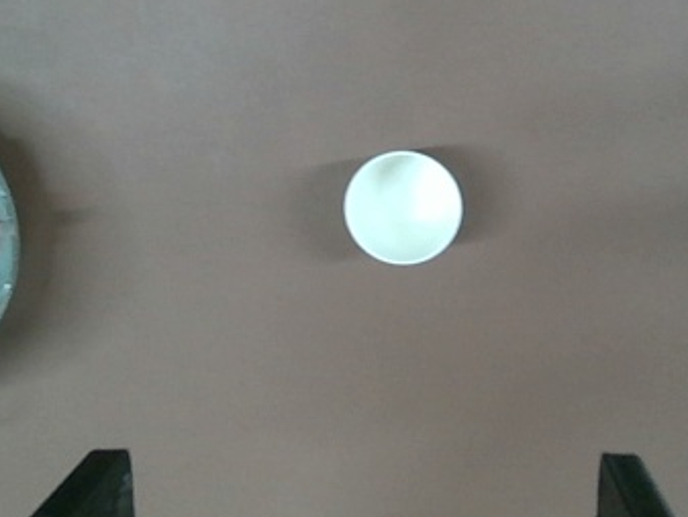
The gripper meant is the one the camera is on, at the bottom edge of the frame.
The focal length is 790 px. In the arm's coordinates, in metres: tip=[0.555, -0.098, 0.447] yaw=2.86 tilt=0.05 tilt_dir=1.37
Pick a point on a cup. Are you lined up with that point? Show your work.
Cup: at (401, 199)
Spot straight below the gripper: (398, 205)
Error right in the image ≈ 0.002 m
Error up in the image ≈ 0.004 m
Image right, in the arm's axes = (cos(yaw), sin(yaw)) = (cos(2.86), sin(2.86)) = (-0.961, 0.278)
Image up, in the arm's axes = (-sin(yaw), cos(yaw)) = (-0.278, -0.961)
Move = error right × image right + error up × image up = 0.002 × (-0.961, 0.278) + 0.004 × (-0.278, -0.961) = (-0.003, -0.003) m
Goal = tip + move = (0.555, -0.098) + (-0.003, -0.003) = (0.552, -0.101) m
Length of the move = √((-0.003)² + (-0.003)²) = 0.004 m
Lined up (within 0.02 m)? 0.004 < 0.02, so yes
